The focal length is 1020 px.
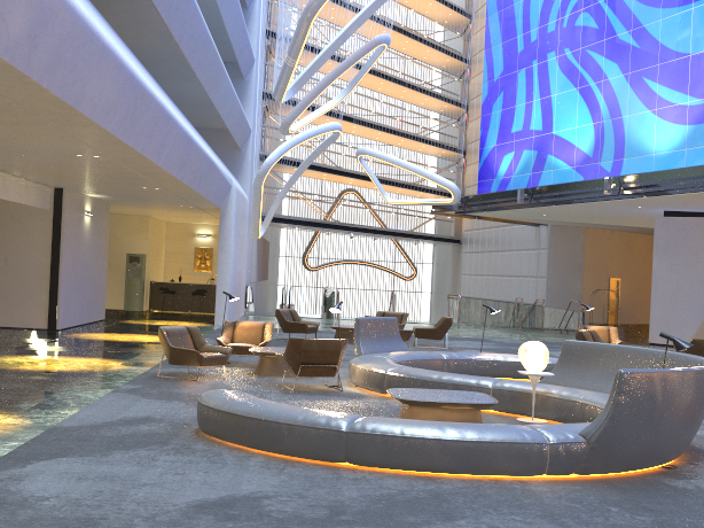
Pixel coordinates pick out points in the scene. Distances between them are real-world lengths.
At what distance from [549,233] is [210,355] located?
103ft

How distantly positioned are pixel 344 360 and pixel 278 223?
24296 millimetres

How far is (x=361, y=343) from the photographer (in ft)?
54.8

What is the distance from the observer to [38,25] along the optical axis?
30.5 ft

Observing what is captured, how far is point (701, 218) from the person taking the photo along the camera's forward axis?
1230 inches

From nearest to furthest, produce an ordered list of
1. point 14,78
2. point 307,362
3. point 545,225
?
1. point 14,78
2. point 307,362
3. point 545,225

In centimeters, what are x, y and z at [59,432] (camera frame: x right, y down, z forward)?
(-290, 166, 993)

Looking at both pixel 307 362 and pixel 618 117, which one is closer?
pixel 307 362

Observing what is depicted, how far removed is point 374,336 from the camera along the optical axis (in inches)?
676

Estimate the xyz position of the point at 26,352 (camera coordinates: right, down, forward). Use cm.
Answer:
(-587, 161, 1815)

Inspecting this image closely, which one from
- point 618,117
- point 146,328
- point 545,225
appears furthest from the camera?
point 545,225

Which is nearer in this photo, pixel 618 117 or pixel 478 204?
pixel 618 117

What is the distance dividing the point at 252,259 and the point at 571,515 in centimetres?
3332

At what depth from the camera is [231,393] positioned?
1034 cm

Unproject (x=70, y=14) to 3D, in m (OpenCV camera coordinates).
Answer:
(-2.78, -2.46, 9.95)

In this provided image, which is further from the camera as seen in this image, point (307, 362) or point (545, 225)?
point (545, 225)

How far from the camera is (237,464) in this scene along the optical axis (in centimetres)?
881

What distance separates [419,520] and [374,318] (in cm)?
1014

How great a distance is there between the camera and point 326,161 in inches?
1831

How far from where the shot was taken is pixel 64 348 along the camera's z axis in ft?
63.9

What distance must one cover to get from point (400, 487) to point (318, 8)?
15.4 metres

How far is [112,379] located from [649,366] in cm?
750

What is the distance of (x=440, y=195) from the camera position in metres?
56.4
